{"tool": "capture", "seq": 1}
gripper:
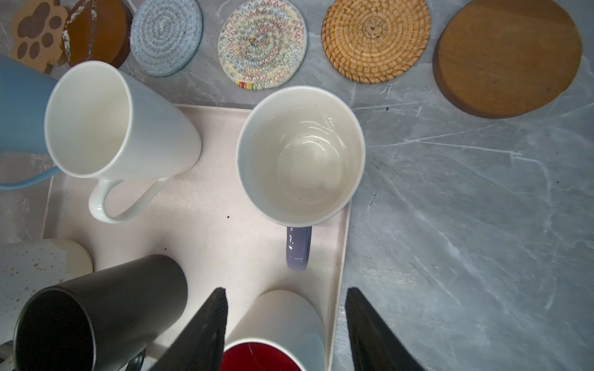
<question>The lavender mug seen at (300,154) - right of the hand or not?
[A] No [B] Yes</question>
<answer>[B]</answer>
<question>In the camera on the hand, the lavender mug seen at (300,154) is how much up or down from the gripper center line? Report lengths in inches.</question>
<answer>0.4 in up</answer>
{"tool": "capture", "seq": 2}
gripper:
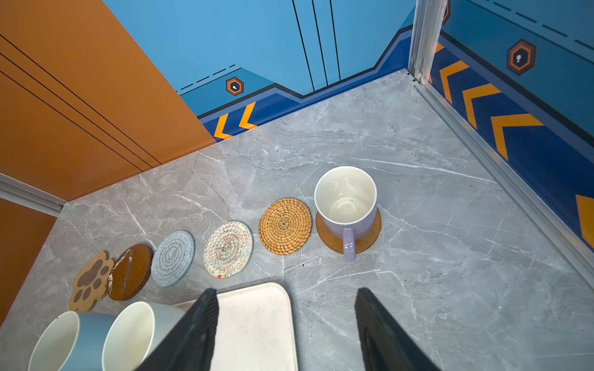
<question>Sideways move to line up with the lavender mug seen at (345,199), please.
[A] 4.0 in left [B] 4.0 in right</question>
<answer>[B]</answer>
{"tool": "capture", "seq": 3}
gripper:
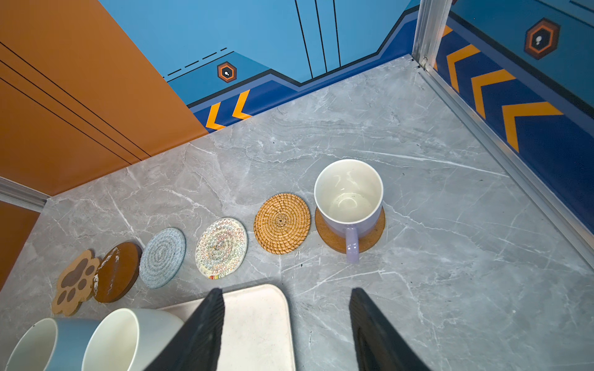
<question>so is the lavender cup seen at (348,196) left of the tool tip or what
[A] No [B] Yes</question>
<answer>[A]</answer>
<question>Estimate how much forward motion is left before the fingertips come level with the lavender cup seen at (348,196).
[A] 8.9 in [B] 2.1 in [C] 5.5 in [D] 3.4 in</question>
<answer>[A]</answer>
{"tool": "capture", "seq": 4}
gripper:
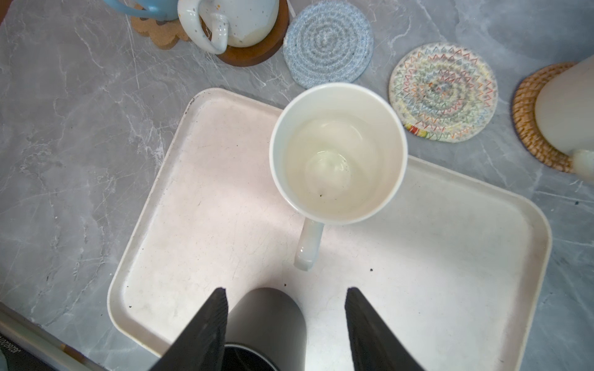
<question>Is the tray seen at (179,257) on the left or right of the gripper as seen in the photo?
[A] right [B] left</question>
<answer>[B]</answer>
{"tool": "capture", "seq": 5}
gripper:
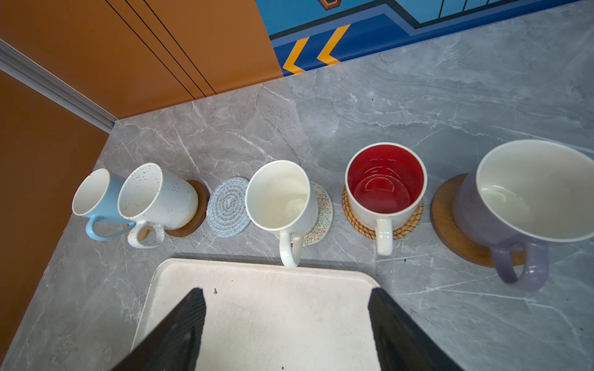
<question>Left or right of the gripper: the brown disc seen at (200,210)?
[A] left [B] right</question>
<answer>[A]</answer>
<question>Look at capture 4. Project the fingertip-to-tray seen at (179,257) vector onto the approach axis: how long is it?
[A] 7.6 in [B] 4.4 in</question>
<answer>[B]</answer>
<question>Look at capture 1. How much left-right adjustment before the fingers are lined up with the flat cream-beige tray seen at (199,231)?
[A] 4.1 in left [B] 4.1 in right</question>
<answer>[A]</answer>
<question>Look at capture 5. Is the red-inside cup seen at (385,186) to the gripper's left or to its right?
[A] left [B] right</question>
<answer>[B]</answer>
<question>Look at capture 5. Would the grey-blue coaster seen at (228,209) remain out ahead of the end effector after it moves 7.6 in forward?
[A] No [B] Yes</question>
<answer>[B]</answer>
